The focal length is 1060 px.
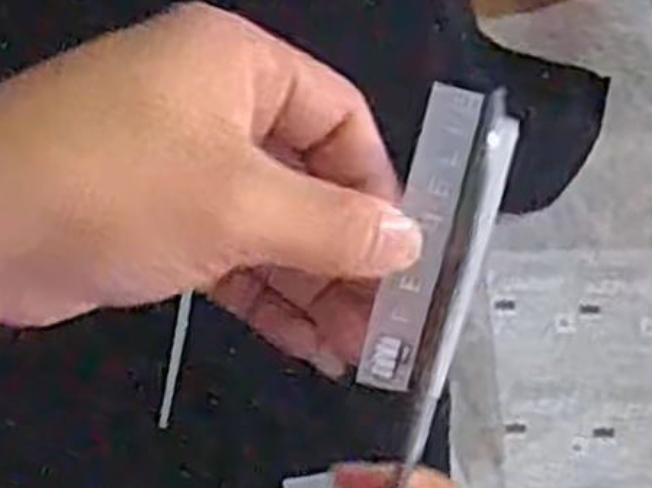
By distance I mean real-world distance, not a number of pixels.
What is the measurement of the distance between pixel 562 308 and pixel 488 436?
0.091 metres

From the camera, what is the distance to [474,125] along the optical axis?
0.287 meters

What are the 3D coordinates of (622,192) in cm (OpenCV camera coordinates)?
(17.9, -3.1, 69.2)

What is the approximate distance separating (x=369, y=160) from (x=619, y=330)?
0.414 metres

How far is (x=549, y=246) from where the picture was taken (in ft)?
2.201

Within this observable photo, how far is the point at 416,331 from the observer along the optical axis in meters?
0.287

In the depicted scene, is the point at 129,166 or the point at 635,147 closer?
the point at 129,166

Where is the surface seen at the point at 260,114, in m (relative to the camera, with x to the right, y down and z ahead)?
(-0.017, -0.033, 0.272)

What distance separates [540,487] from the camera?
2.056 ft

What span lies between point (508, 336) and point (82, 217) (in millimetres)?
456

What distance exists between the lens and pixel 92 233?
0.752 feet

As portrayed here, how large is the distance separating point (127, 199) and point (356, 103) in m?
0.083

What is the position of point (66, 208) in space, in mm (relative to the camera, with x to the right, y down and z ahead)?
(-56, -8, 222)

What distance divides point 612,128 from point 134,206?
0.529 metres

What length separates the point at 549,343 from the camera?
65.2 cm

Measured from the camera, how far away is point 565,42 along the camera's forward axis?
718mm

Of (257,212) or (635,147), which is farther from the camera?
(635,147)

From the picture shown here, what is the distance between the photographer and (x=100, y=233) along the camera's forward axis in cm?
23.0

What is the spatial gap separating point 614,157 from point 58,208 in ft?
1.750

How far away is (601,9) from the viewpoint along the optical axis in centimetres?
72.3
